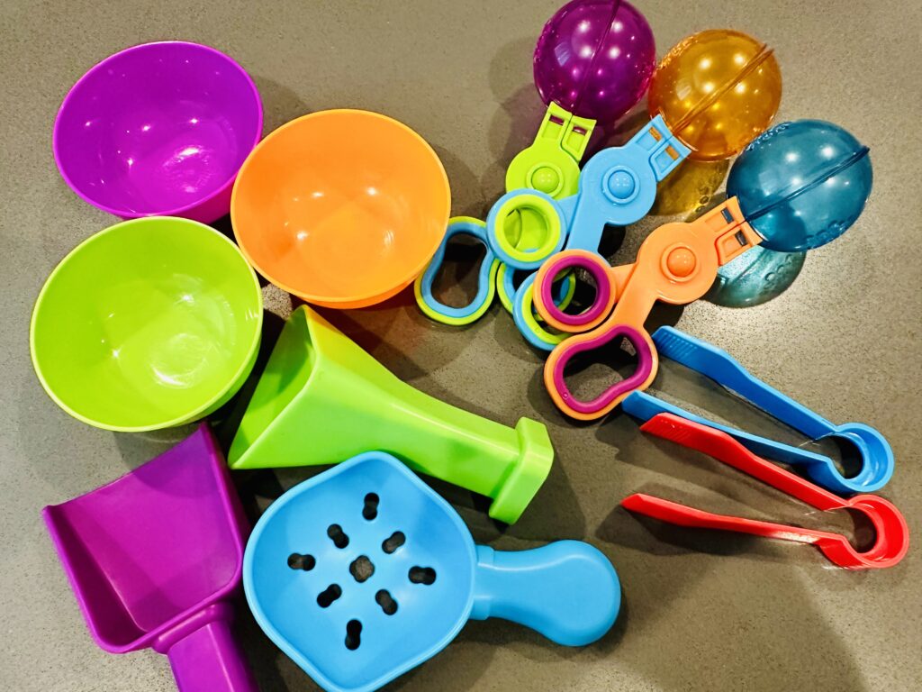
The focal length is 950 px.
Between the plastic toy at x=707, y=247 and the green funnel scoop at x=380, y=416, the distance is 16 centimeters.
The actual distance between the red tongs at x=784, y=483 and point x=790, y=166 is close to 14 centimeters.
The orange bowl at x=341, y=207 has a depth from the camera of 44 centimeters.
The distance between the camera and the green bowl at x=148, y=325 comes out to 42 centimeters.
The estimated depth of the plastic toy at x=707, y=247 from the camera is 42 centimeters.
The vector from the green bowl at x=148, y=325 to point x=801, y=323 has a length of 30 centimeters.
